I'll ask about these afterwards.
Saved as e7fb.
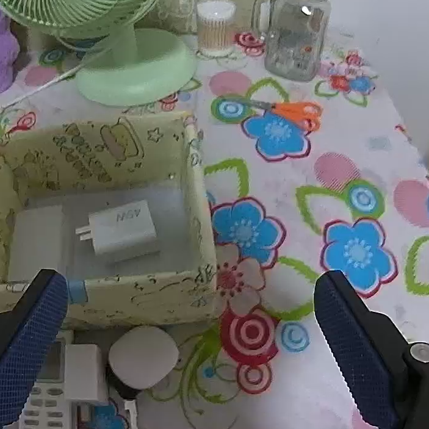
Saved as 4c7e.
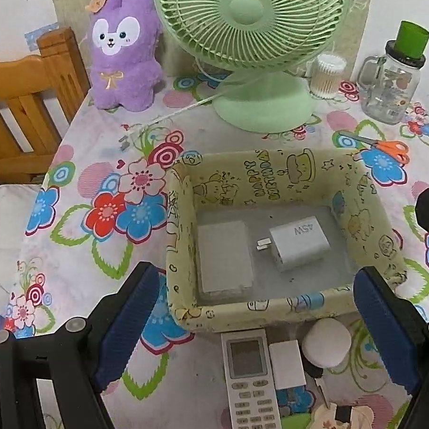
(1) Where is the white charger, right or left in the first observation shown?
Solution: left
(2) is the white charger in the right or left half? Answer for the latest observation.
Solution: right
